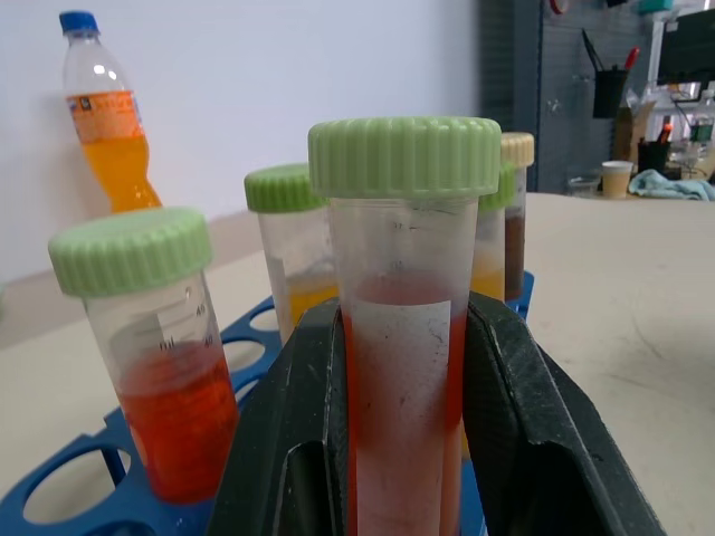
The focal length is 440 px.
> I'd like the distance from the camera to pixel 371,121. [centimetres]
6.5
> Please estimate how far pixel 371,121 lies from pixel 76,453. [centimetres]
14.2
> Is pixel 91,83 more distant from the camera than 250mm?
Yes.
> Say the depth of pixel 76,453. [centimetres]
13.9
